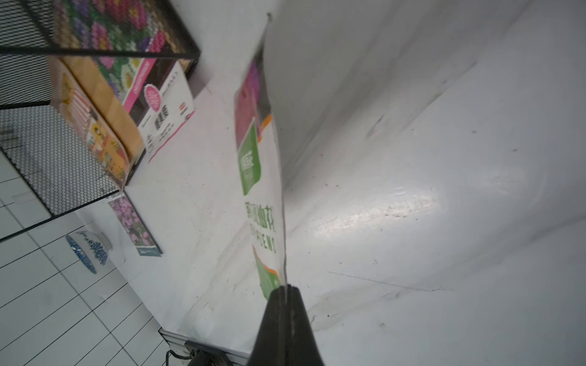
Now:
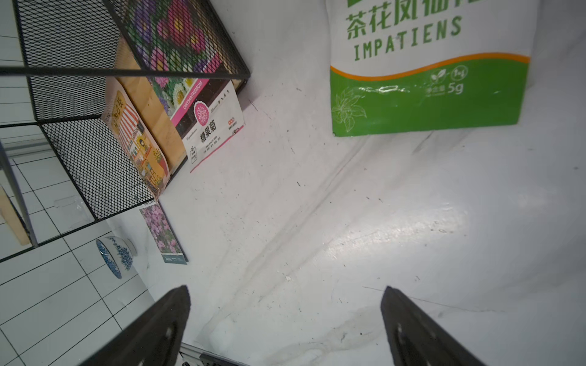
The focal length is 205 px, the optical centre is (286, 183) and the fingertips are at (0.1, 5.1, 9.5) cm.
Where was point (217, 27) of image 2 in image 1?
[159, 0]
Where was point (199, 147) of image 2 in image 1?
[155, 135]
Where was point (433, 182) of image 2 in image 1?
[386, 167]
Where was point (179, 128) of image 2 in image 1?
[132, 115]
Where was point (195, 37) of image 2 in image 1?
[135, 10]
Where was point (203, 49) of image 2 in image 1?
[144, 24]
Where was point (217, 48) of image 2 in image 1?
[160, 24]
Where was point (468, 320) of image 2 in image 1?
[421, 299]
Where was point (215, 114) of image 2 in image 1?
[166, 98]
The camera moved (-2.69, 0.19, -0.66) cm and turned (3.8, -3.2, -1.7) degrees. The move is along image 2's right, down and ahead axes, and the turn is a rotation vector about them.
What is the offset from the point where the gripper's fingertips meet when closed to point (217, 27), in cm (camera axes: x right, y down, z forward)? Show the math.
Same point in image 1: (159, 0)
Lens distortion: small
Without the rotation = (159, 0) rotated by (-3.8, 3.2, 1.7) degrees = (185, 25)
Disparity in x = 185 - 217 = -32 px
Pixels from centre = 185 - 286 = -101 px
Depth = (focal length * move right - pixels from centre * move ahead) / disparity = (205 * (-2.69) - (-101) * (-0.66)) / (-32) = (-551.45 - 66.66) / (-32) = -618.11 / (-32) = 19.3 cm
Right of the camera: about -6.5 cm
Down from the camera: about -13.7 cm
From the fingertips = (right, down, depth) - fingertips = (-6.5, -13.7, 19.3) - (0.1, 5.1, 9.5) = (-6.6, -18.8, 9.8) cm
Between the fingers? no
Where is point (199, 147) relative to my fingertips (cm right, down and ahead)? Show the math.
Same point in image 1: (155, 135)
Lens distortion: small
Without the rotation = (155, 135) rotated by (-3.8, 3.2, 1.7) degrees = (173, 147)
Disparity in x = 173 - 199 = -26 px
Pixels from centre = 173 - 286 = -113 px
Depth = (focal length * move right - pixels from centre * move ahead) / disparity = (205 * (-2.69) - (-113) * (-0.66)) / (-26) = (-551.45 - 74.58) / (-26) = -626.03 / (-26) = 24.1 cm
Right of the camera: about -10.2 cm
Down from the camera: about -3.9 cm
From the fingertips = (right, down, depth) - fingertips = (-10.2, -3.9, 24.1) - (0.1, 5.1, 9.5) = (-10.3, -9.0, 14.6) cm
Between the fingers? no
